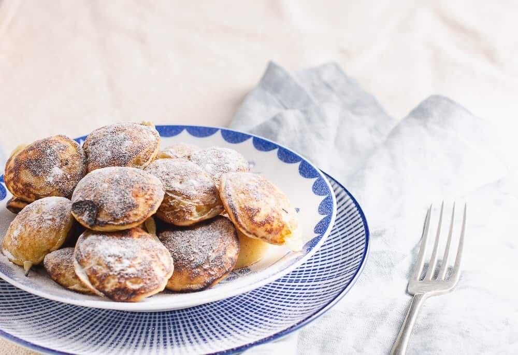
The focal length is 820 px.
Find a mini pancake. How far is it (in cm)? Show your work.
Position in the image: (122, 264)
Edge pixels: (73, 256), (172, 271)
Apparent size = sqrt((172 - 73)**2 + (271 - 256)**2) = 100 px
Real size ~ 4.3 cm
Depth = focal length * real size / apparent size = 820 * 4.3 / 100 = 35.3 cm
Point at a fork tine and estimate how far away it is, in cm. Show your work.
Position in the image: (459, 251)
Edge pixels: (454, 283), (465, 205)
Apparent size = sqrt((465 - 454)**2 + (283 - 205)**2) = 79 px
Real size ~ 4.2 cm
Depth = focal length * real size / apparent size = 820 * 4.2 / 79 = 43.6 cm
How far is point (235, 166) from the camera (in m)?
0.427
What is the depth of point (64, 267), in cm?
37.1
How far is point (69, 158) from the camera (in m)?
0.409
